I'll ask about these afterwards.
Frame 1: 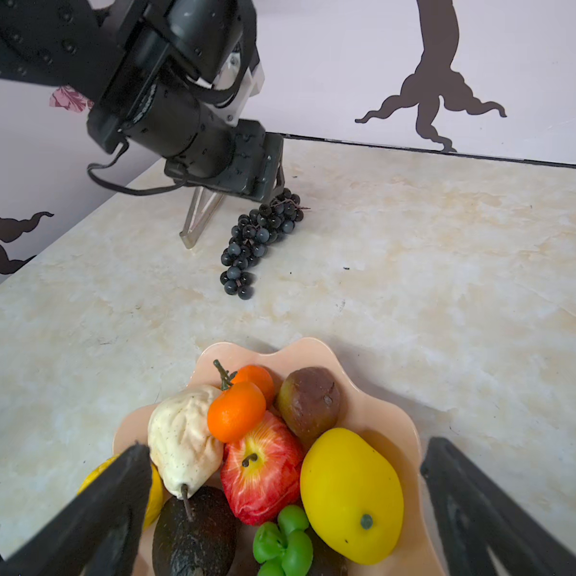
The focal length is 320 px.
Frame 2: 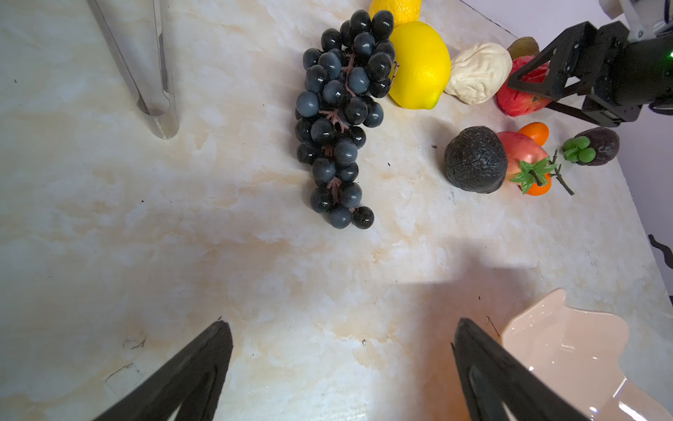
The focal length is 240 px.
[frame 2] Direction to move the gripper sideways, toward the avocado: right.
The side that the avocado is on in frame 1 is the left.
